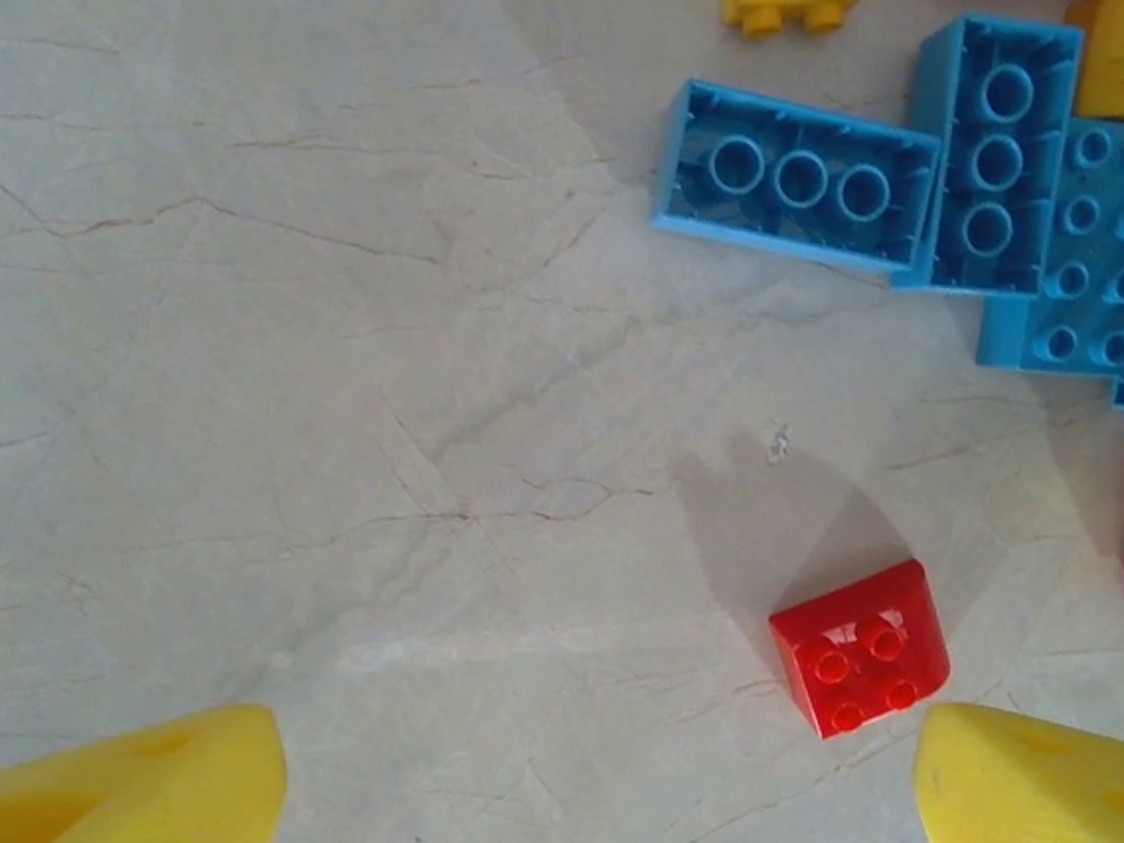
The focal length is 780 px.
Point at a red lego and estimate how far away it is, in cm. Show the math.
Pixel: (862, 648)
Edges: (841, 589), (890, 712)
Size in pixels = sqrt((890 - 841)**2 + (712 - 589)**2) = 132 px
Real size ~ 3.5 cm
Depth = focal length * real size / size in pixels = 780 * 3.5 / 132 = 20.7 cm
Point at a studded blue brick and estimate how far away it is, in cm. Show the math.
Pixel: (759, 172)
Edges: (664, 150), (923, 210)
Size in pixels = sqrt((923 - 664)**2 + (210 - 150)**2) = 266 px
Real size ~ 6.5 cm
Depth = focal length * real size / size in pixels = 780 * 6.5 / 266 = 19.1 cm
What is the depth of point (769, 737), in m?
0.232
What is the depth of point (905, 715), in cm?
23.7
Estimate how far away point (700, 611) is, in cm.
22.3
